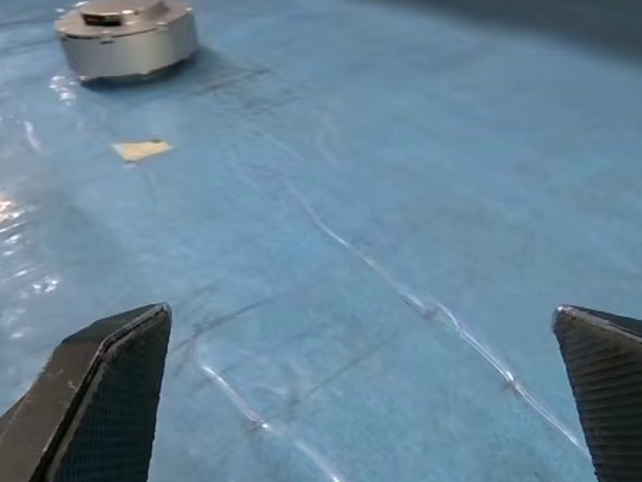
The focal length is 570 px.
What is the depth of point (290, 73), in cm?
33.7
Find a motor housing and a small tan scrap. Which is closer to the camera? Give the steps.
Motor housing: pixel (126, 33), depth ~ 34.0 cm
Small tan scrap: pixel (145, 148), depth ~ 28.3 cm
Depths: 28.3 < 34.0
Closer to the camera: small tan scrap
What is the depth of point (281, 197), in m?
0.241
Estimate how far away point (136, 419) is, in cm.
8.2
